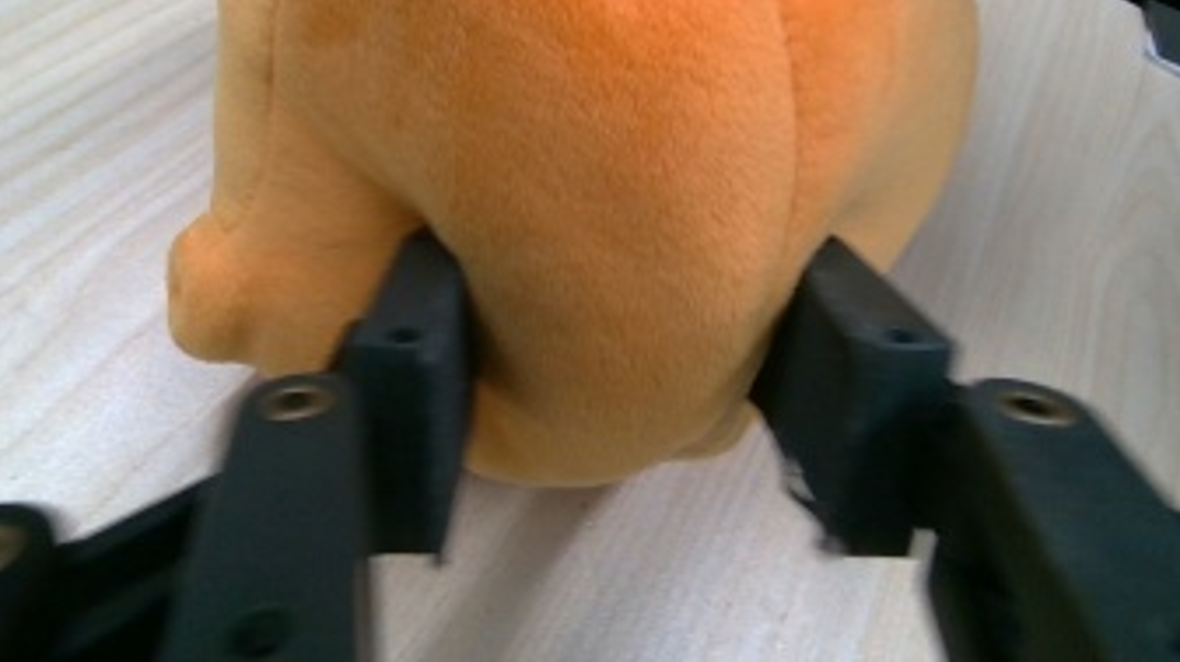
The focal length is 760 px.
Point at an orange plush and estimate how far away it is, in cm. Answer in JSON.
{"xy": [597, 36], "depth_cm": 7.0}
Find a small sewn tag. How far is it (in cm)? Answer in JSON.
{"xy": [1174, 50], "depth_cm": 31.1}
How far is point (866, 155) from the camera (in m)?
0.09
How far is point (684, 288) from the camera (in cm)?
7.7
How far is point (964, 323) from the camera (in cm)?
19.5
